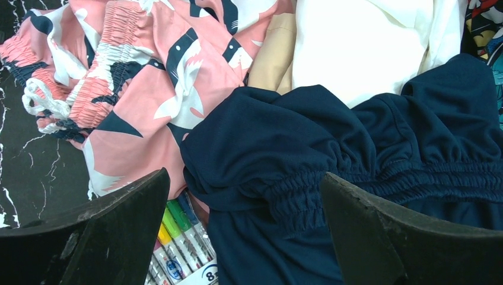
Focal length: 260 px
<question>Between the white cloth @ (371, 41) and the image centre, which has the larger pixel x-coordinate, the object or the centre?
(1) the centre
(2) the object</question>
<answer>2</answer>
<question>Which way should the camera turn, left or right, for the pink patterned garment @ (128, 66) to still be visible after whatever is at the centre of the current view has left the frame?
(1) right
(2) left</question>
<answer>2</answer>
